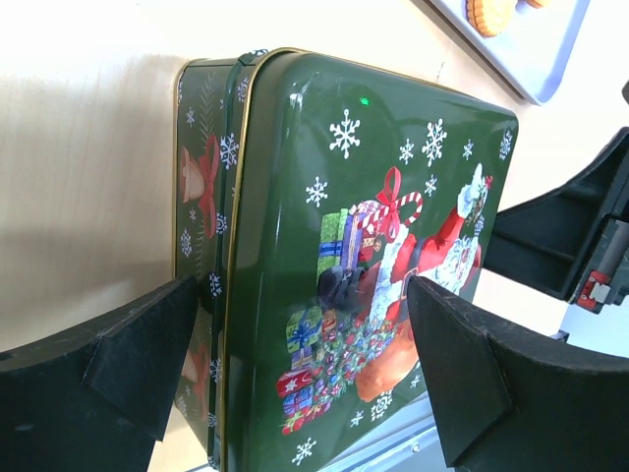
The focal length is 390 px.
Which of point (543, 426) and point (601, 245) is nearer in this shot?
point (543, 426)

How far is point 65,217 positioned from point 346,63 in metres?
0.11

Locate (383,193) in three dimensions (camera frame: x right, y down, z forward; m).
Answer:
(0.024, -0.018, 0.141)

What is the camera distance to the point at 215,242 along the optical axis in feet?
0.43

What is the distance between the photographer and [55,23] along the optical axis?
0.383 ft

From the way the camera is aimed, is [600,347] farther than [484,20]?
Yes

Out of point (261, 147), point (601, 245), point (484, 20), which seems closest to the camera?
point (261, 147)

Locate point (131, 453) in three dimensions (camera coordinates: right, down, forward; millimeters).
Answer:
(-48, 55, 98)

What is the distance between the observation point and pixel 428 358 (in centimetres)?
12.5

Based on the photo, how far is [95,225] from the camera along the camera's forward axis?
0.465 feet

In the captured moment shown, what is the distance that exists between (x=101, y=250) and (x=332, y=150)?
0.10 metres

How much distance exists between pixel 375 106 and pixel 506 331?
0.257ft

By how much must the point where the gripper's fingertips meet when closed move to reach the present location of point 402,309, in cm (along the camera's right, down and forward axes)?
(4.5, 1.5, 2.8)

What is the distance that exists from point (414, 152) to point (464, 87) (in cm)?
15.7

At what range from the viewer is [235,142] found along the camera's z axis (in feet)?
0.38

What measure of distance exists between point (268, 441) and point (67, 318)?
8.9cm

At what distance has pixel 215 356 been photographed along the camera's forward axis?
0.14m

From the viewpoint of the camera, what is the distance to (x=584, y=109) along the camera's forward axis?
435mm

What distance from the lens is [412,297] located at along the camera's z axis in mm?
146

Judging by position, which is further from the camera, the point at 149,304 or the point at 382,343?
the point at 382,343

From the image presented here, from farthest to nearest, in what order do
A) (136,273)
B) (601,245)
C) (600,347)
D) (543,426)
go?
(600,347)
(601,245)
(136,273)
(543,426)

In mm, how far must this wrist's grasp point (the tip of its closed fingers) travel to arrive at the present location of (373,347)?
48

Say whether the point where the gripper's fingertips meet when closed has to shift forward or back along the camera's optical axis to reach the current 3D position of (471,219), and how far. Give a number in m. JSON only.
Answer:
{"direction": "forward", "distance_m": 0.049}

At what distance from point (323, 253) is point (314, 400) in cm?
6.4

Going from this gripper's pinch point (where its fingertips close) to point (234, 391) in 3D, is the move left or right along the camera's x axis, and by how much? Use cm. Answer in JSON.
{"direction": "left", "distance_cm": 2.3}

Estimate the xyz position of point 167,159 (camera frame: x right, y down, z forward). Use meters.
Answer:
(-0.059, -0.032, 0.151)

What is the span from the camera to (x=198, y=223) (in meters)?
0.14
